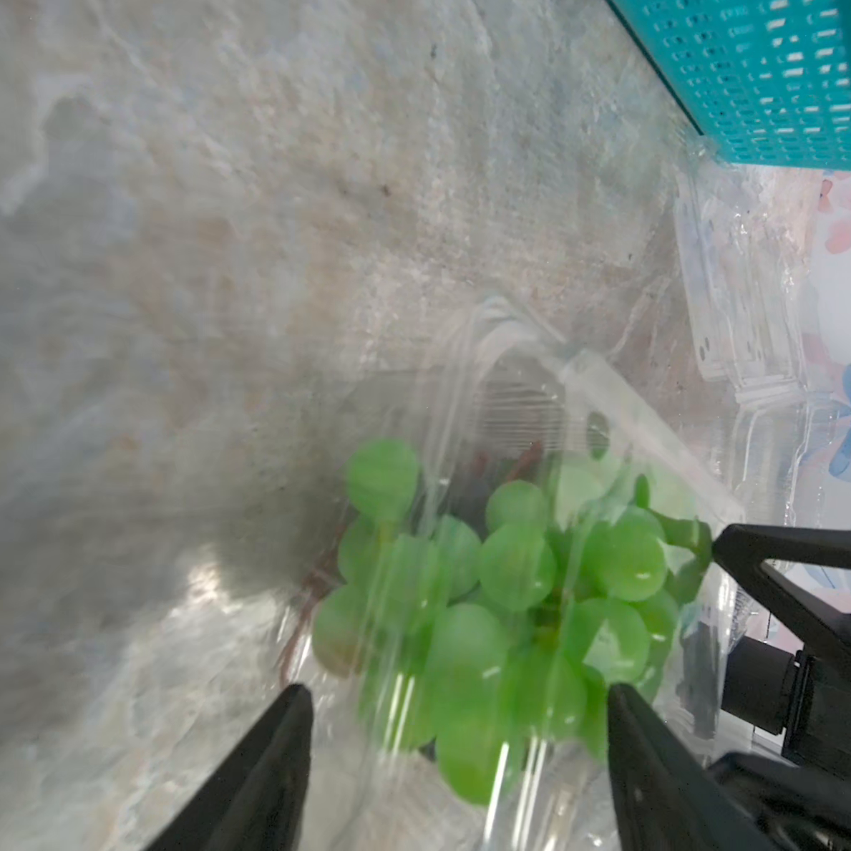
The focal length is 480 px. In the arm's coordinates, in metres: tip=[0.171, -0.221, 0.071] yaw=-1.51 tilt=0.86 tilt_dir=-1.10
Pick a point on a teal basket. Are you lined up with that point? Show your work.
Teal basket: pixel (827, 81)
Going straight down, the gripper lands at: (310, 598)
Error right in the picture ~ 0.207 m
Error up in the picture ~ 0.170 m
Picture right, in the arm's axes = (cos(yaw), sin(yaw)) = (cos(-1.51), sin(-1.51)) = (0.061, -0.998)
Picture up, in the arm's axes = (-sin(yaw), cos(yaw)) = (0.998, 0.061)
Move = error right * picture right + error up * picture up = 0.207 * (0.061, -0.998) + 0.170 * (0.998, 0.061) = (0.182, -0.196) m
New position = tip + move = (0.171, -0.221) + (0.182, -0.196) = (0.353, -0.417) m
Distance to move = sqrt(0.182**2 + (-0.196)**2) = 0.267 m
Lined up (within 0.02 m)? 0.267 >= 0.02, so no
